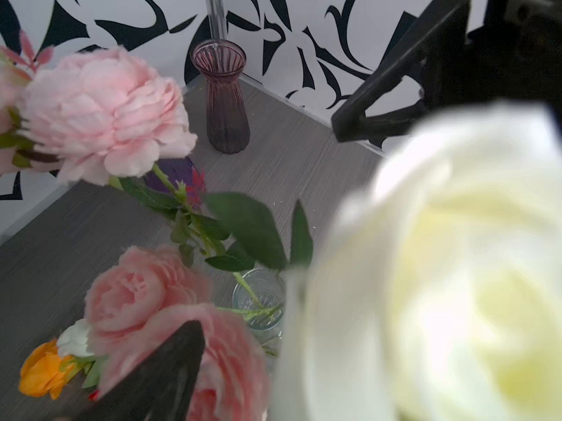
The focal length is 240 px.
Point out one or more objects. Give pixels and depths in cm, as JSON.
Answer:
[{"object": "orange bloom", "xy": [40, 372], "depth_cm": 36.6}, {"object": "dark maroon vase", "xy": [223, 98], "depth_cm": 48.1}]

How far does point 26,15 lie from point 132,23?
0.575 ft

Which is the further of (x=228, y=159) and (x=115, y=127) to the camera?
(x=228, y=159)

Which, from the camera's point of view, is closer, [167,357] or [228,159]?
[167,357]

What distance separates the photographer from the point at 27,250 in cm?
48.2

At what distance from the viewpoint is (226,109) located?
1.639 feet

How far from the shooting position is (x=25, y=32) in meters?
0.402

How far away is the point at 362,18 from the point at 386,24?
5.4cm

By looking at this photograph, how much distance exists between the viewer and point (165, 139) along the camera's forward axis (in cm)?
13.9

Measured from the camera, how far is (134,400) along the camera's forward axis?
2.61 inches

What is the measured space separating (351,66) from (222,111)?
356 millimetres

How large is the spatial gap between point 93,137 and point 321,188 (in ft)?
1.682

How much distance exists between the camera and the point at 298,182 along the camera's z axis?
0.595 m

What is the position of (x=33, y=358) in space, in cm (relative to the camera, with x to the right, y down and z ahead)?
(-34.0, 19.1, 37.4)

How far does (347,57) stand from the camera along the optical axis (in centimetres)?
57.8

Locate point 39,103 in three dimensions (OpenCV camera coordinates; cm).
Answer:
(-10.9, -4.6, 11.7)

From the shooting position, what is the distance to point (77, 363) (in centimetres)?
38.5

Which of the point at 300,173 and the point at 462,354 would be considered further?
the point at 300,173
